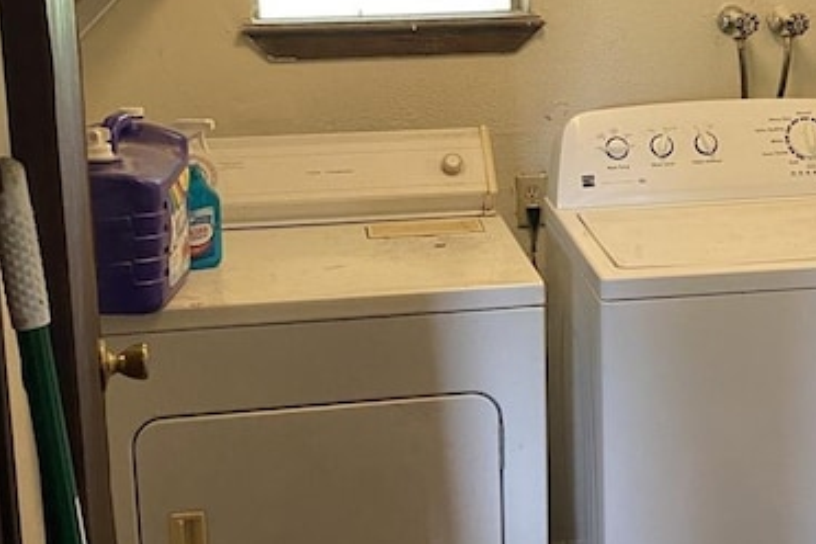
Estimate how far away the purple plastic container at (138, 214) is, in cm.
202.5
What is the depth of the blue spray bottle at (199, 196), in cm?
226.4
